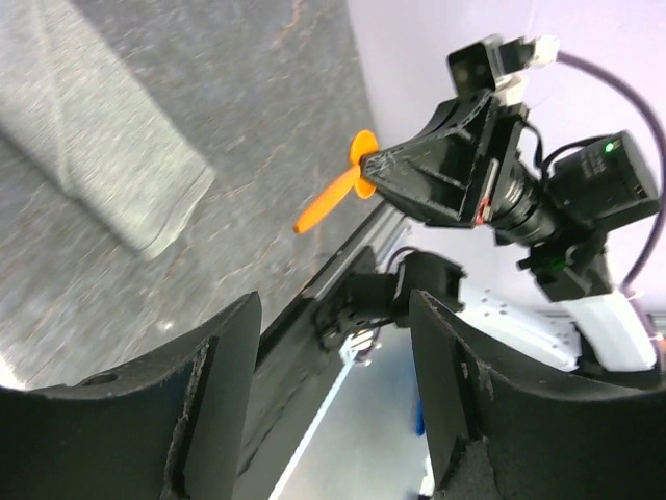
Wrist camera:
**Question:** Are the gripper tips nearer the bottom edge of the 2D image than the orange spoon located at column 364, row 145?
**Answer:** Yes

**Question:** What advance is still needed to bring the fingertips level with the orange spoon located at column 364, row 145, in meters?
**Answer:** About 0.135 m

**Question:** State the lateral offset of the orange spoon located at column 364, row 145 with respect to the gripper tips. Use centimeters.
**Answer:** Right: 1.8 cm

